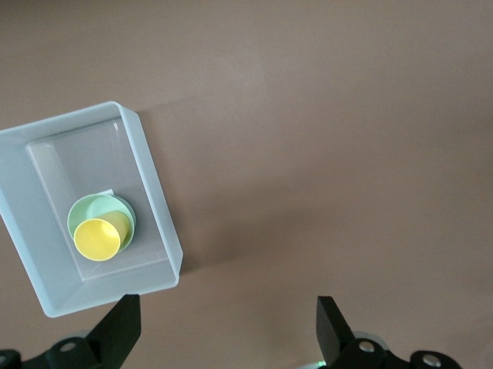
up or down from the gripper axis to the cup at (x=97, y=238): down
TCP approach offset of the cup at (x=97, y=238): 33.1 cm
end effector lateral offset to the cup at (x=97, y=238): 24.5 cm left
